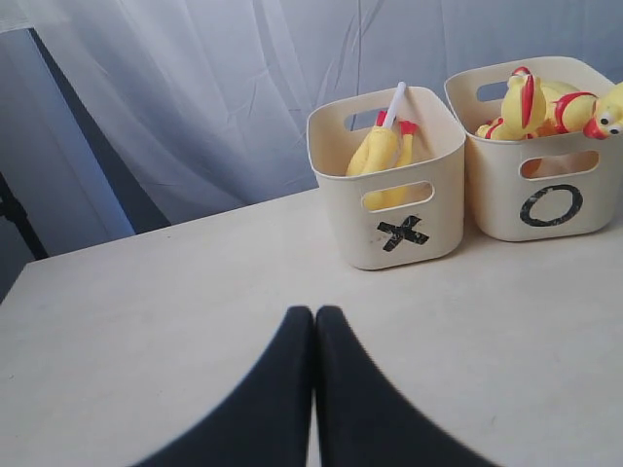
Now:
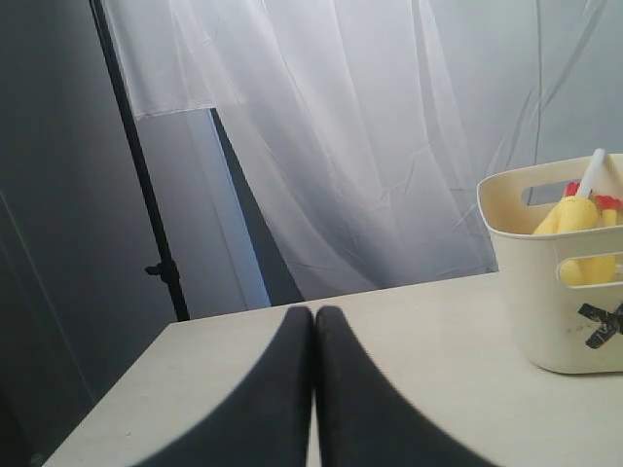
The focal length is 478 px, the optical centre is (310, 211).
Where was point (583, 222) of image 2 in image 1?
[386, 152]
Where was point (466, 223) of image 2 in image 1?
[305, 139]
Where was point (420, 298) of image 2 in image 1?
[267, 215]
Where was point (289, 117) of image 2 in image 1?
[122, 39]
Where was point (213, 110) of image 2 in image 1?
[32, 30]
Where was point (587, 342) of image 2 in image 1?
[384, 248]
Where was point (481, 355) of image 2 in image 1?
[314, 262]
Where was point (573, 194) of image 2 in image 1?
[381, 124]
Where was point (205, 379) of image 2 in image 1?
[78, 315]
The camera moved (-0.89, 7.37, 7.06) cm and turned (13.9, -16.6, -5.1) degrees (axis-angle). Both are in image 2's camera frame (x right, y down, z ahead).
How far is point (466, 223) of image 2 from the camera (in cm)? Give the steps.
In image 1: (305, 139)
Lens distortion: small
Without the rotation = (305, 139) rotated by (-13.9, 16.6, 5.1) degrees = (449, 262)
Disparity in y = 262 − 223 = 39 px
Pixels from centre = 262 − 211 = 51 px
Depth = (focal length × move down − pixels from centre × move ahead) ÷ disparity = (478 × 7.37 − 51 × 7.06) ÷ 39 = (3522.86 − 360.06) ÷ 39 = 3162.8 ÷ 39 = 81.1 cm
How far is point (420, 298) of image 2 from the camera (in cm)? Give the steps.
In image 1: (267, 215)
Lens distortion: small
Without the rotation = (267, 215) rotated by (-13.9, 16.6, 5.1) degrees = (403, 338)
Disparity in y = 338 − 298 = 40 px
Pixels from centre = 338 − 211 = 127 px
Depth = (focal length × move down − pixels from centre × move ahead) ÷ disparity = (478 × 7.37 − 127 × 7.06) ÷ 40 = (3522.86 − 896.62) ÷ 40 = 2626.24 ÷ 40 = 65.7 cm
